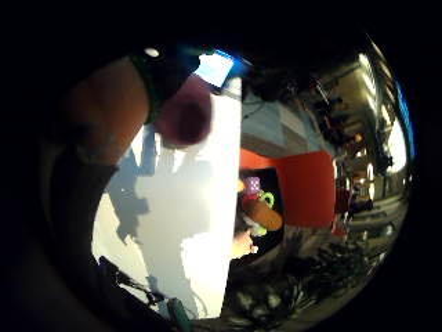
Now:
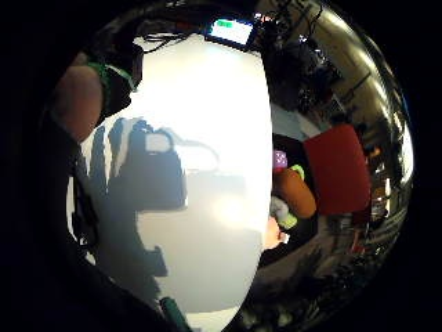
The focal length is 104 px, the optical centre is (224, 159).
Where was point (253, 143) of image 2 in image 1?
[220, 253]
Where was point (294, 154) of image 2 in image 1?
[267, 177]
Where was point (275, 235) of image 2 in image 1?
[247, 247]
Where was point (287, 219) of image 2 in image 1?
[259, 230]
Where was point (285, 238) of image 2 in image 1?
[254, 249]
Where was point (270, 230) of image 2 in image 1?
[243, 244]
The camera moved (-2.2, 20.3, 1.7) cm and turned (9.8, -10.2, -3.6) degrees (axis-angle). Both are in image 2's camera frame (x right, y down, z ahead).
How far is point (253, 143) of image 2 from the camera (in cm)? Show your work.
Same point in image 1: (220, 253)
Lens distortion: too large to triangulate
Depth ≈ 9.6 cm
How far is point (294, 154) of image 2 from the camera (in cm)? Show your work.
Same point in image 1: (267, 177)
Lens distortion: too large to triangulate
Depth ≈ 40.0 cm
